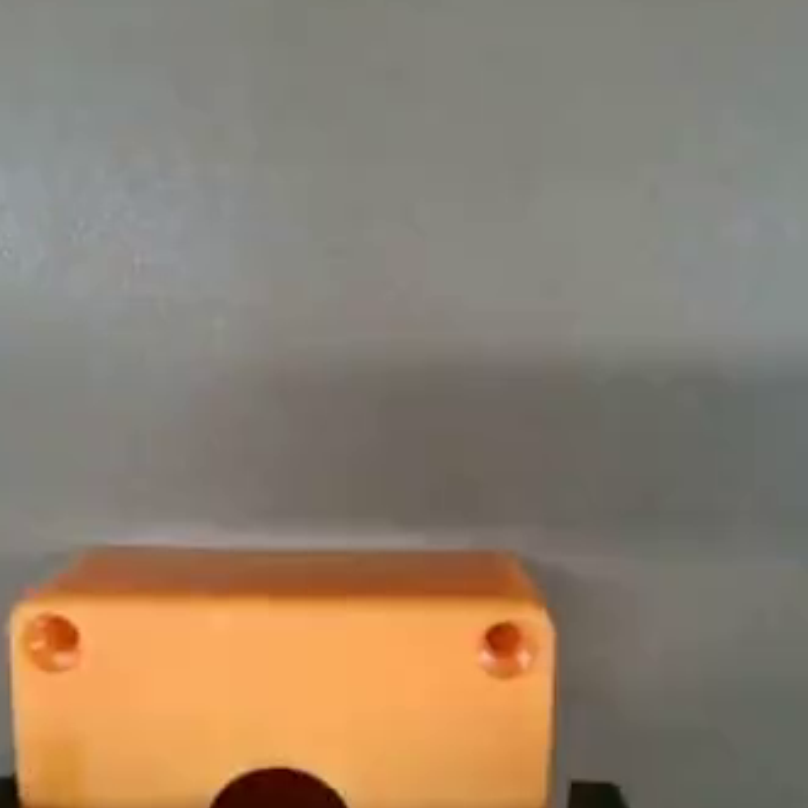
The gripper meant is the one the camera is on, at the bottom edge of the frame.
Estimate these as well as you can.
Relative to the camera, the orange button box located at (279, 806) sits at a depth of 13.7cm.
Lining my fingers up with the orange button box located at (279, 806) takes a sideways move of 0.2cm left.
